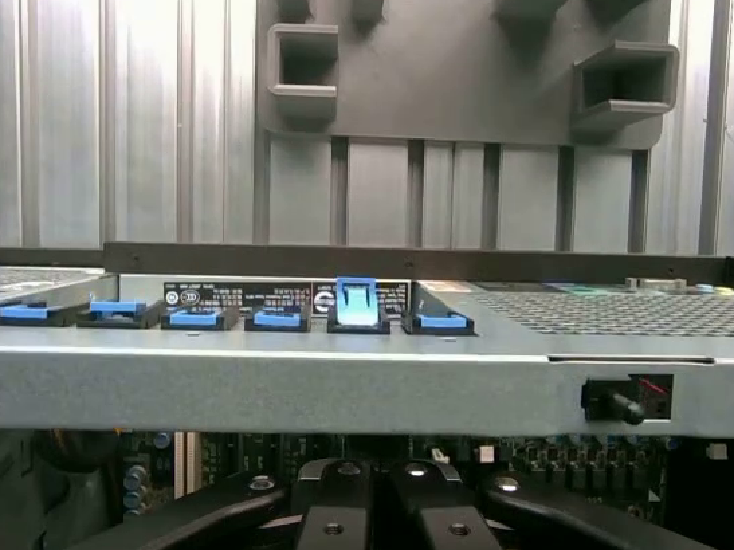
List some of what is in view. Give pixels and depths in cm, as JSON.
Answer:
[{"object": "motherboard", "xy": [550, 462], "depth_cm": 27.1}, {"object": "grey holder", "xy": [456, 55], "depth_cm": 26.6}]

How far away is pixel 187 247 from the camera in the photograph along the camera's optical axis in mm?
257

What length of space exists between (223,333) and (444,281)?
158mm

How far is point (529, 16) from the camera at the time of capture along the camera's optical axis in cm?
26.5

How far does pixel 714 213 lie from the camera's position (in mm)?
288

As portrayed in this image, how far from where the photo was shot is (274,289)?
257 mm

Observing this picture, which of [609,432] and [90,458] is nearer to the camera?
[609,432]

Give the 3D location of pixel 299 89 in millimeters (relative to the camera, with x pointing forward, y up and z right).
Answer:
(226, 81, -29)

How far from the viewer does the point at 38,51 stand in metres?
0.255

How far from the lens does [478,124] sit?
27.1cm

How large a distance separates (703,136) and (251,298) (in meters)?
0.253

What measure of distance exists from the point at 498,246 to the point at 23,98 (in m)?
0.255

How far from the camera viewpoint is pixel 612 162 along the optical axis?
28.2cm

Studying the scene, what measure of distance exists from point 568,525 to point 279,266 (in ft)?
0.627

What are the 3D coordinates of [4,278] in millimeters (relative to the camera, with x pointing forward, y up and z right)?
(215, -1, -153)

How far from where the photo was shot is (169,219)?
0.874 ft

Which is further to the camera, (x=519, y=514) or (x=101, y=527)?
(x=101, y=527)

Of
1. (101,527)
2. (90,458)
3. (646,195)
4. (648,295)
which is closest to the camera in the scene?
(90,458)
